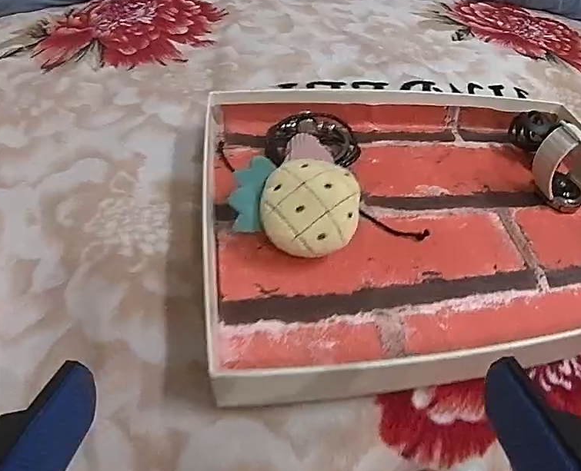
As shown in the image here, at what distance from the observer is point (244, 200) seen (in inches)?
10.90

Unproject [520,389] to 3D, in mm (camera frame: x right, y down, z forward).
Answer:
(52, 35, 94)

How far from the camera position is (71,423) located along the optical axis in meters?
0.10

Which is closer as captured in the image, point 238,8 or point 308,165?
point 308,165

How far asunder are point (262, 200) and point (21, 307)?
0.16 metres

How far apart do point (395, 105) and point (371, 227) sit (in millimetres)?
133

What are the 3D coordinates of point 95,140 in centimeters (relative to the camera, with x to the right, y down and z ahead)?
(-15.8, -7.8, 36.0)

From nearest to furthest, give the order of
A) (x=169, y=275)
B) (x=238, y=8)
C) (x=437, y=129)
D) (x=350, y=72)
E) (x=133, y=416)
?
(x=133, y=416)
(x=169, y=275)
(x=437, y=129)
(x=350, y=72)
(x=238, y=8)

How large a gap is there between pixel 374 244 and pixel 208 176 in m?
0.11

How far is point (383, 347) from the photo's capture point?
0.24 meters

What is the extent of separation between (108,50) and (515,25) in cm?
57.8

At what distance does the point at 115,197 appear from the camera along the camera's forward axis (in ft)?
1.02

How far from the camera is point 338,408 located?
0.725 feet

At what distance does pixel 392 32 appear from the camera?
545 millimetres

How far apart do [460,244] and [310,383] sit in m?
0.15

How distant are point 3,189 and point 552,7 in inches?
34.29

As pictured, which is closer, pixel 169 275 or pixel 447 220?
pixel 169 275

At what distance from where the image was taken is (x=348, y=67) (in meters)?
0.47

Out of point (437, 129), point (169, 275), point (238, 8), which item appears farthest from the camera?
point (238, 8)

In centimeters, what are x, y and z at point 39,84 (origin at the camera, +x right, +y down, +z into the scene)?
(-26.5, -16.0, 43.5)

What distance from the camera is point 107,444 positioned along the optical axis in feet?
0.65

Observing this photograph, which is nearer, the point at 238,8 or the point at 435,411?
the point at 435,411

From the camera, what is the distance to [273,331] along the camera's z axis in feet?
0.80
